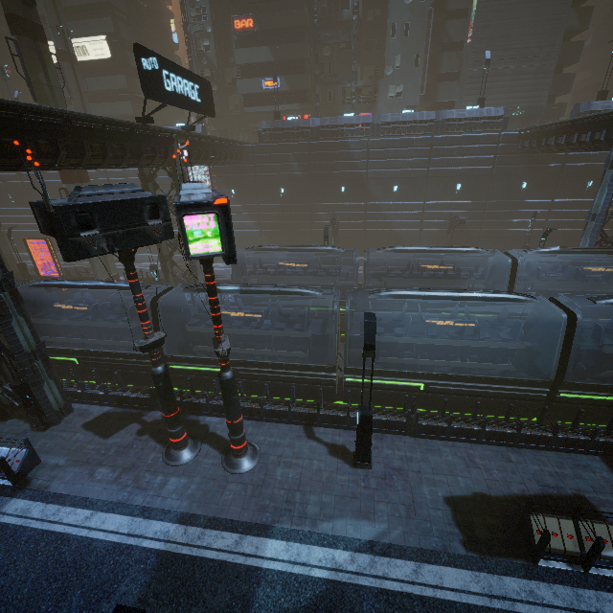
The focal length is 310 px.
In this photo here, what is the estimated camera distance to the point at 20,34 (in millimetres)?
19953

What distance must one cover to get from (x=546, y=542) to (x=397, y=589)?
396cm

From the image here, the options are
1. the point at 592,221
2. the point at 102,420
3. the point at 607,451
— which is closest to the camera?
the point at 607,451

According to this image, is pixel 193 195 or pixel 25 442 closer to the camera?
pixel 193 195

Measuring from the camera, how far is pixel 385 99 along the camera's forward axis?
128 ft

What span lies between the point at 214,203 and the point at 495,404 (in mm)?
13187

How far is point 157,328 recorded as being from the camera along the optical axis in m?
14.2

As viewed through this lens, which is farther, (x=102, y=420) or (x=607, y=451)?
(x=102, y=420)

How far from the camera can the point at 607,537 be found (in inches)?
325

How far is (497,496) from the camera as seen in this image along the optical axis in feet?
32.5

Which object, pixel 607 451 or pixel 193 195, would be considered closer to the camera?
pixel 193 195

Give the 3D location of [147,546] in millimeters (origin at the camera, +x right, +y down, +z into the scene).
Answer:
(-4622, 6996, 8938)

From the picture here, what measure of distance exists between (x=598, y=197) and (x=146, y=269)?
38.4 meters

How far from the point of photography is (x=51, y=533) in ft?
30.6

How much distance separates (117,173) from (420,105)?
132 ft

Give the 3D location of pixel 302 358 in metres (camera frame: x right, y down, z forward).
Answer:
(-0.20, 2.43, 14.30)

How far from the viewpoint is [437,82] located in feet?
127

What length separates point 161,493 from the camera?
34.0 ft

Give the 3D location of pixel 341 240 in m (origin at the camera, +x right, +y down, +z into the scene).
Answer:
(4.01, -7.52, 35.12)

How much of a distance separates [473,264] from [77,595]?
34.9m

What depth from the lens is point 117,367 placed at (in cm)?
1514

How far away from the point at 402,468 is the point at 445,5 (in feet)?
162

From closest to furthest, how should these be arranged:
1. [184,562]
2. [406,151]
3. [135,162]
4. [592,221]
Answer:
1. [184,562]
2. [135,162]
3. [592,221]
4. [406,151]
